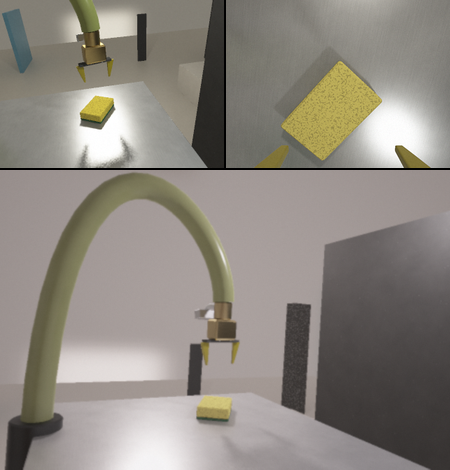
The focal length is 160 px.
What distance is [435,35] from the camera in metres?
0.220

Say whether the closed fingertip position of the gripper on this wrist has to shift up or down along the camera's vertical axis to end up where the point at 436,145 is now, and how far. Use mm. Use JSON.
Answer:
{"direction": "down", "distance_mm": 46}

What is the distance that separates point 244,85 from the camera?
0.231m

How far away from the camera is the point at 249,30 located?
0.218 metres

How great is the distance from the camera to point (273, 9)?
214 millimetres

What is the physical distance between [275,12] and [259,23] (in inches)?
1.01

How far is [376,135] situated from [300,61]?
0.154 meters

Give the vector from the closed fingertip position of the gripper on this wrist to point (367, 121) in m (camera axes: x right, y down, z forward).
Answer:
(0.040, 0.009, 0.122)

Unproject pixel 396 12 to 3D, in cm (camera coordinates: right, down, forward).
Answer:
(7.6, -9.3, 21.5)

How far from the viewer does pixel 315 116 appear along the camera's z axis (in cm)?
20.8

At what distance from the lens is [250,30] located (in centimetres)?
21.8

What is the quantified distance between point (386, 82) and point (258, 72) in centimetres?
17.7

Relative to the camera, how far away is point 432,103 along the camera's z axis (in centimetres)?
23.6

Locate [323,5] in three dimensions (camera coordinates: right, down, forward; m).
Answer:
(-0.018, -0.101, 0.213)

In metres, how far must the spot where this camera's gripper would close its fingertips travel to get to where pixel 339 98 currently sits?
0.091

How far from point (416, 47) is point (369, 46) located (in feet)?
0.207

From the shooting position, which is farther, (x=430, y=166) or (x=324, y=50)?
(x=430, y=166)

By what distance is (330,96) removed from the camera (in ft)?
0.668

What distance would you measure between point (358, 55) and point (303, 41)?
7.7 centimetres

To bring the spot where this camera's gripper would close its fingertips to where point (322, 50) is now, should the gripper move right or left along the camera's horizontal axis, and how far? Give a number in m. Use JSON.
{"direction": "left", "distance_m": 0.023}

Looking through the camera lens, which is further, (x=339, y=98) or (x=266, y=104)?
(x=266, y=104)

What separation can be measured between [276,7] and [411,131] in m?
0.255

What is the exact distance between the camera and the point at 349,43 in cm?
22.1

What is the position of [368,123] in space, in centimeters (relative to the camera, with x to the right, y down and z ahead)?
(4.5, 5.7, 24.0)
